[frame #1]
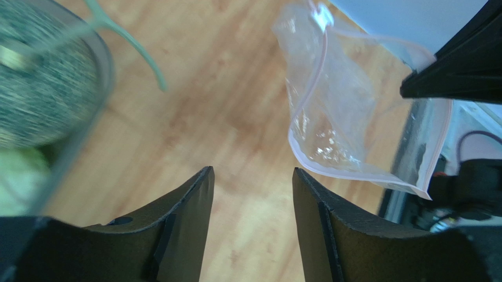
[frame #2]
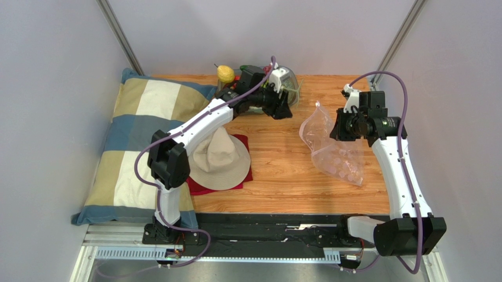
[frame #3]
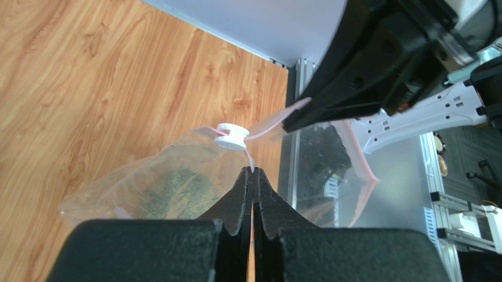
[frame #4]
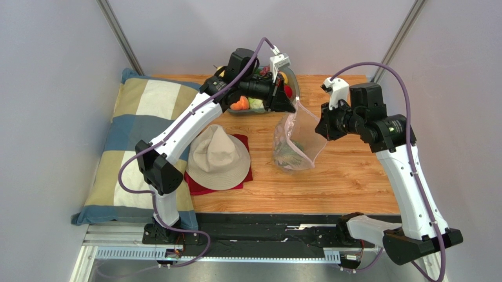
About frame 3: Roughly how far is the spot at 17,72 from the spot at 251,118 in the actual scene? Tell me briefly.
Around 42.1 cm, point to point.

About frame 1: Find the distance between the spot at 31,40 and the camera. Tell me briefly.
Close to 18.5 cm.

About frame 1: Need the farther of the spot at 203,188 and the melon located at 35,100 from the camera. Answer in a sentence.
I'd go with the melon located at 35,100.

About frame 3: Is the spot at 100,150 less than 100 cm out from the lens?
yes

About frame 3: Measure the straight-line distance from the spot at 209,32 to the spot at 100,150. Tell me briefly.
38.2 cm or so.

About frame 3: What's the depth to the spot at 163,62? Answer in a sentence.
The spot at 163,62 sits about 53.3 cm away.

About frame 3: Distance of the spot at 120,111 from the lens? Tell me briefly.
46.0 cm from the camera.

